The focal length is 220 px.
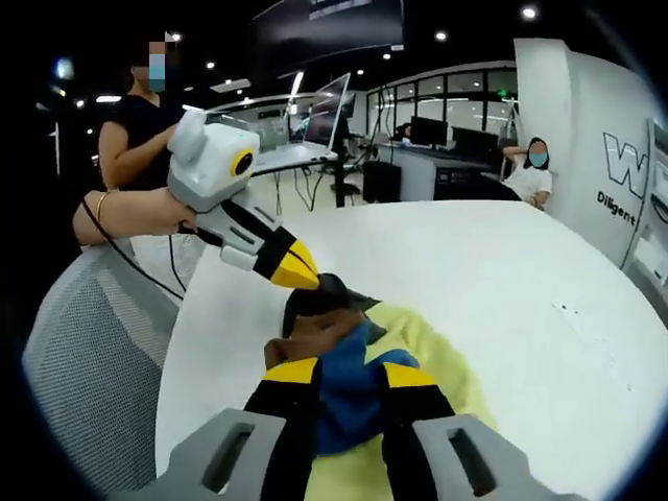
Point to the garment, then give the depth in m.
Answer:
[444, 350], 0.196 m

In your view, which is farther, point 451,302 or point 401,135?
point 401,135

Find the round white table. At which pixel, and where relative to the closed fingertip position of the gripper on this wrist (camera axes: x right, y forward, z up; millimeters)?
[501, 261], offset (290, 225, 55)

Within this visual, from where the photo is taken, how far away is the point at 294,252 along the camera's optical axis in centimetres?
21.1

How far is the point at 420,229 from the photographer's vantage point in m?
0.46

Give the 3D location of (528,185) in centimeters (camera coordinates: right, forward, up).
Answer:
(157.3, 133.4, 65.6)

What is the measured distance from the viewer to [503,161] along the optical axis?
1751mm

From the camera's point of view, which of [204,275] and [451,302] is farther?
[204,275]

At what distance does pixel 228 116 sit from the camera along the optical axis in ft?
15.01

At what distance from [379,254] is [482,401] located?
28.0 cm

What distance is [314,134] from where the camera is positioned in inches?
25.25

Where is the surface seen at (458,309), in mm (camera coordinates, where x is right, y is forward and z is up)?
(149, 261, -64)

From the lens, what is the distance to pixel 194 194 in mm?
141

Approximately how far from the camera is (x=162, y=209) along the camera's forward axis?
154 mm

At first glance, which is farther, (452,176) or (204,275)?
(452,176)

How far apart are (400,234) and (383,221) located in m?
0.07

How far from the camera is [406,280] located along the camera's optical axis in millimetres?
317

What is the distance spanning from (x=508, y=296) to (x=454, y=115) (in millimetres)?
4158

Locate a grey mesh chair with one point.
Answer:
(84, 355)

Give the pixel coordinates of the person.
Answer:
(136,146)

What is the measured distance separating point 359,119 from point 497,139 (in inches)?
172.86
